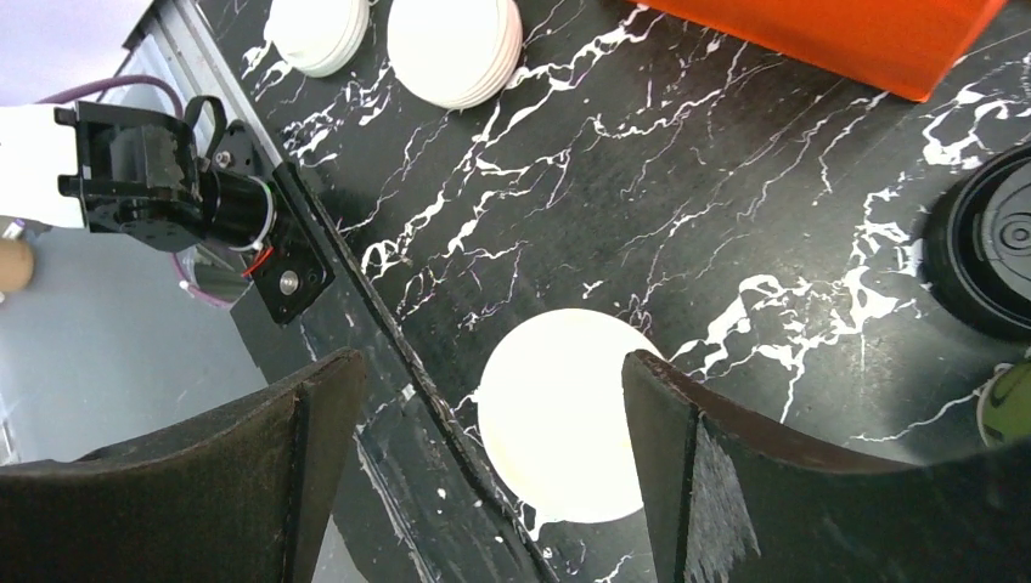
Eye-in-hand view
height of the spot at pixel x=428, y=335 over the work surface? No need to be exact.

approximately 0.00 metres

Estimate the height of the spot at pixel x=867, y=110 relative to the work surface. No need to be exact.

approximately 0.00 metres

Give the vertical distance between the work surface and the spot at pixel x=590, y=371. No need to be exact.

approximately 0.11 metres

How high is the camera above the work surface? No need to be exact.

approximately 0.32 metres

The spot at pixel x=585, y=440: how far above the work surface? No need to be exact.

approximately 0.11 metres

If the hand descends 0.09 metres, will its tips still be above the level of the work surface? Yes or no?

yes

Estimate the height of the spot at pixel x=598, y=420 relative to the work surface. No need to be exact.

approximately 0.11 metres

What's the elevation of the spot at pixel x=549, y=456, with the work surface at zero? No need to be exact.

approximately 0.11 metres

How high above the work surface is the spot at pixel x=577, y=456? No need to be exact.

approximately 0.11 metres

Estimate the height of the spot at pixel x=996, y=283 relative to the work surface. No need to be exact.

approximately 0.04 metres

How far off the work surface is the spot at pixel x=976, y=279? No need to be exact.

approximately 0.03 metres

